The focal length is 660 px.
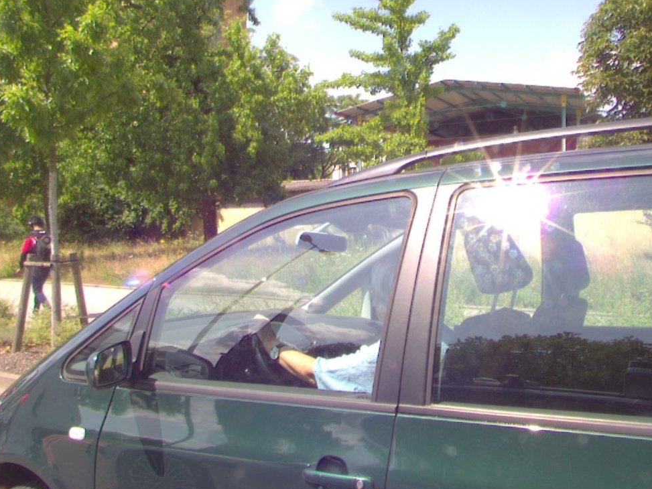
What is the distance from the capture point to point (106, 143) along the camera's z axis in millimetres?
20287

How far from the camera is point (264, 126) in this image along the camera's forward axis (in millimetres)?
22370

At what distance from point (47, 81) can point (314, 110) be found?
10.2 m

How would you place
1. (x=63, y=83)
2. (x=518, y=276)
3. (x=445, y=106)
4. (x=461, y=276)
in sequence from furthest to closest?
(x=445, y=106) → (x=63, y=83) → (x=518, y=276) → (x=461, y=276)

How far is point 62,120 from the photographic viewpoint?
8.32 m

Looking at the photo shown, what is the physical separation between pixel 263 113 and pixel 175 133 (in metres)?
2.68

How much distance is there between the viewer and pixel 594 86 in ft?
43.7

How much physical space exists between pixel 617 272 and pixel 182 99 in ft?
27.1

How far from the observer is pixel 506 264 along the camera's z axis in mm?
1678

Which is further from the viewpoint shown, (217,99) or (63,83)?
(217,99)

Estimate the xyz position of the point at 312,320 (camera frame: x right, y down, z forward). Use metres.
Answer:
(-0.07, 0.39, 3.47)

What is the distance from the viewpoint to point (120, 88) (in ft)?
27.2

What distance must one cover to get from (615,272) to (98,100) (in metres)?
7.98

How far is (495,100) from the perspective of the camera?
1865 inches

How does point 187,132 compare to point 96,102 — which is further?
point 187,132

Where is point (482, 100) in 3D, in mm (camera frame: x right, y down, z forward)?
(11626, -10211, 48380)

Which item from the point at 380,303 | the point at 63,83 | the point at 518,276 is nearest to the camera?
the point at 518,276

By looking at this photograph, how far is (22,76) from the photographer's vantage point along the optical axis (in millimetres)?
7706

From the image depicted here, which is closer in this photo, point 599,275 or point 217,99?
point 599,275

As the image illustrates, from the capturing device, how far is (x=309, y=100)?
17.7 m

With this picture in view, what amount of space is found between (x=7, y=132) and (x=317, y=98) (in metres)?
10.9

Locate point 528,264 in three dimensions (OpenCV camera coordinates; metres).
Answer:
(0.51, 0.05, 1.63)

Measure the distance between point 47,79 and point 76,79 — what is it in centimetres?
93
